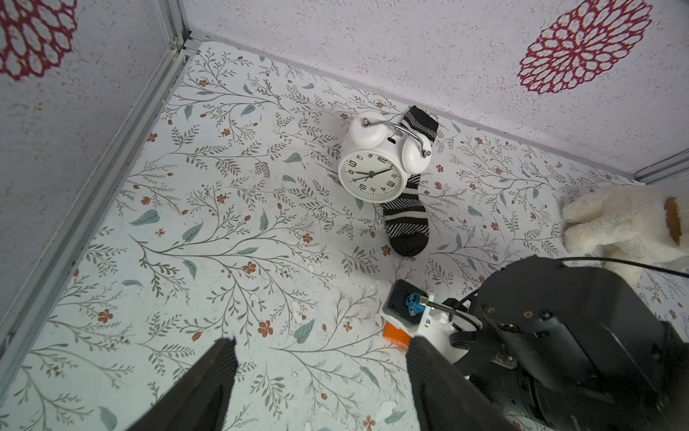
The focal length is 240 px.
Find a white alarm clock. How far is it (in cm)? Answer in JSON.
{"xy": [386, 151], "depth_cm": 30.6}
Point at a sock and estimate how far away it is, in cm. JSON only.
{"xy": [405, 214], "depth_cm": 39.8}
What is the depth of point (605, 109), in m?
0.513
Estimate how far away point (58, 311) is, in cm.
26.2
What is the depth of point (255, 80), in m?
0.448
